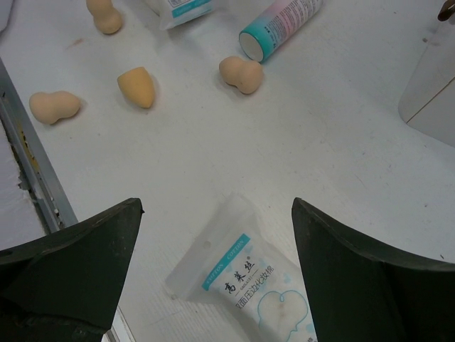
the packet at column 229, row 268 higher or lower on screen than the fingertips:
lower
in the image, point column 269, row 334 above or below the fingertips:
below
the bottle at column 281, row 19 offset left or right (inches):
2.7 right
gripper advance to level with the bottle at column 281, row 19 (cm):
27.3
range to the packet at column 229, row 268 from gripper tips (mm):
120
